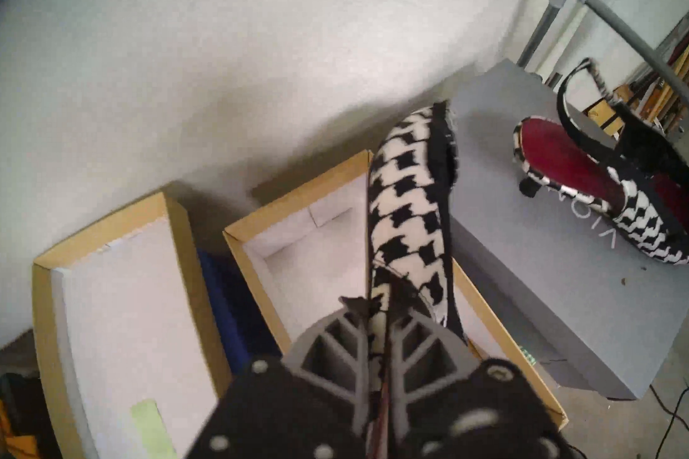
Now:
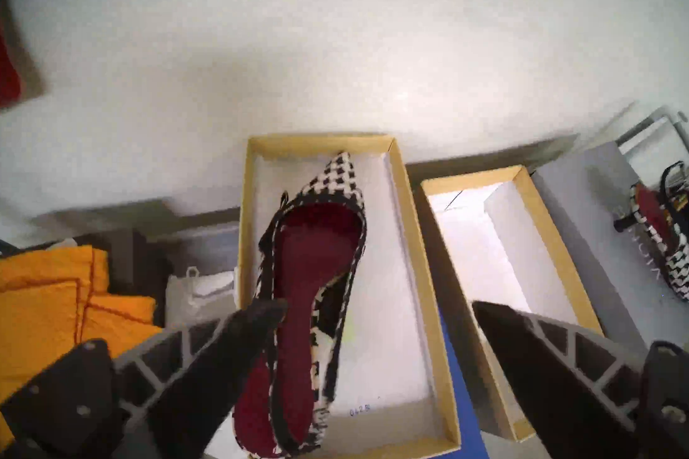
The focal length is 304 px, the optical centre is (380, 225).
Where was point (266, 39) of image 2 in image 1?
out of view
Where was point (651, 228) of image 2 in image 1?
[566, 188]
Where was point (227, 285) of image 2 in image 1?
hidden
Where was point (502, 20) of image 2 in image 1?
[147, 3]
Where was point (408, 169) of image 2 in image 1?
[259, 194]
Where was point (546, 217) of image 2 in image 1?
hidden
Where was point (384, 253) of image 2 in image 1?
[187, 346]
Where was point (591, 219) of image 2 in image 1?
[479, 193]
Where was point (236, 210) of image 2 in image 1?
hidden
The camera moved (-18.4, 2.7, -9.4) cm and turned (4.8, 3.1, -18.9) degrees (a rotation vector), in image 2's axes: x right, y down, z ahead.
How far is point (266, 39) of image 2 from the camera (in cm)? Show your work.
Same point in image 1: out of view, so can't triangulate
Depth ≈ 19.0 cm
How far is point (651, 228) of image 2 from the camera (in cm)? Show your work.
Same point in image 1: (566, 188)
Lens distortion: too large to triangulate
Depth ≈ 28.9 cm
